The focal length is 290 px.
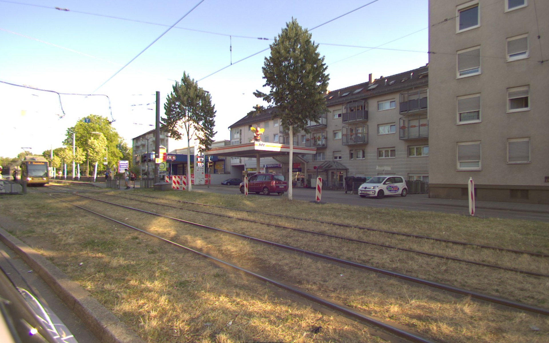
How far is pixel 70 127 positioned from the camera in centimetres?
7586

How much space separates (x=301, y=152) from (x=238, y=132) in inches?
925

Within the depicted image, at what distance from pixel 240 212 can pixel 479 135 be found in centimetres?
1468

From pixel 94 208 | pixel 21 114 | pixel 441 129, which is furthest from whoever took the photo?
pixel 21 114

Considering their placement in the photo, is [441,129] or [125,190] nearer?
[441,129]

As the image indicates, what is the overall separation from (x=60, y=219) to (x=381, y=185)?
660 inches

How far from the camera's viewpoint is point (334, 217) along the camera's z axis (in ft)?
30.6

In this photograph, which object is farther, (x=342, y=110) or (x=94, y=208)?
(x=342, y=110)

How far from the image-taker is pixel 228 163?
60.9 metres

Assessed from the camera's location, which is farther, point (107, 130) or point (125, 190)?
point (107, 130)

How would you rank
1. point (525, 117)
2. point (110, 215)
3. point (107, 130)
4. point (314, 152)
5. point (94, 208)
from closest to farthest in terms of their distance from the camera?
point (110, 215), point (94, 208), point (525, 117), point (314, 152), point (107, 130)

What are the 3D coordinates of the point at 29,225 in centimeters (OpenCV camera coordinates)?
(-660, 146, 782)

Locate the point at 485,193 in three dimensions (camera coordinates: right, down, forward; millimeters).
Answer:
(12207, 1238, 16218)

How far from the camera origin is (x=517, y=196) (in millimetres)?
15306

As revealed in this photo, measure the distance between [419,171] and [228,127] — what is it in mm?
39547

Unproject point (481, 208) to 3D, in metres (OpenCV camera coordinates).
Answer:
(9.89, 1.74, 13.39)

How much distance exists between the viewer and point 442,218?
338 inches

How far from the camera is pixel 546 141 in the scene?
14405 millimetres

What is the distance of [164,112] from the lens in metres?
19.9

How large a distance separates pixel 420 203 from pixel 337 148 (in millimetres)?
25282

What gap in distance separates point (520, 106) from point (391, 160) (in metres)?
19.4

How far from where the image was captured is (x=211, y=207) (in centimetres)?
1263

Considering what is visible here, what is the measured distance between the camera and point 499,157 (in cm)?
1573
